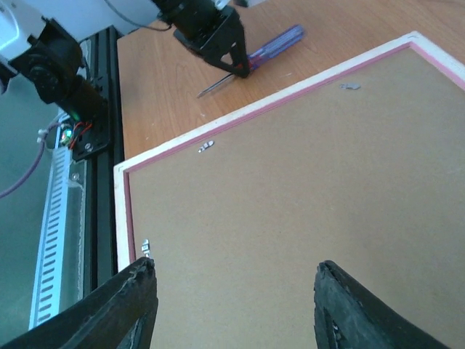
**Question:** If the image were flipped left-to-right, on which side of the white margin located at (415, 38) would the screwdriver located at (286, 39) be, left or right?
[A] left
[B] right
**Answer:** B

**Question:** Swinging the camera left or right: which one points it more away from the white margin located at (415, 38)?
[A] left
[B] right
**Answer:** A

